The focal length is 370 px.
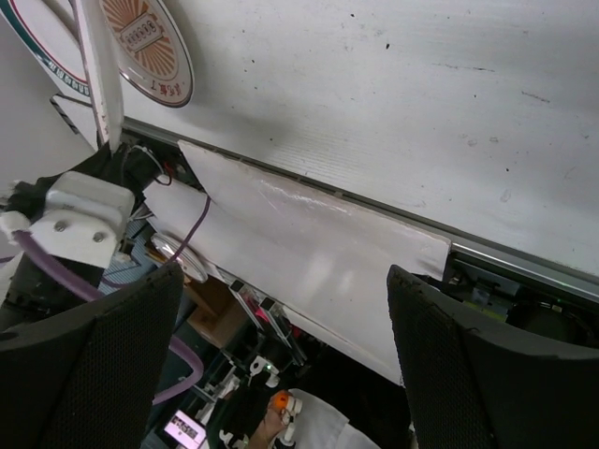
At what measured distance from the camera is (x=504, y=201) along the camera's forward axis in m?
0.286

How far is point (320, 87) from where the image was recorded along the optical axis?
1.012ft

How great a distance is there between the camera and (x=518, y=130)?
23.7 cm

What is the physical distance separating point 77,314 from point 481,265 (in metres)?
0.349

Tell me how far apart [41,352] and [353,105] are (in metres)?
0.284

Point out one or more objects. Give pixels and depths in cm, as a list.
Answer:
- plates (145,42): 40.2 cm

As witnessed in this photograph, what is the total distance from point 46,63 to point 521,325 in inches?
29.71

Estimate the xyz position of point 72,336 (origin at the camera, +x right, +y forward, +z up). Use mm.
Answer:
(-47, 75, -22)

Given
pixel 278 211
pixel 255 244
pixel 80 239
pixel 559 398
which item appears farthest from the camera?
pixel 255 244

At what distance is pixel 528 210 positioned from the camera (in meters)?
0.279

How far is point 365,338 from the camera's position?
2.436 ft

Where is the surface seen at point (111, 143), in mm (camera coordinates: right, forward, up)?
(-168, 325, 77)

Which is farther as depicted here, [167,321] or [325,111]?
[325,111]

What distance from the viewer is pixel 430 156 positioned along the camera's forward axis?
11.64 inches

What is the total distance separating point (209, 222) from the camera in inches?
30.20

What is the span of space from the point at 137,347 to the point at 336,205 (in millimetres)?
337

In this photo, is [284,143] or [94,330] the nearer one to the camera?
[94,330]

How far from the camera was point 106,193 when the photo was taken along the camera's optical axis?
21.1 centimetres
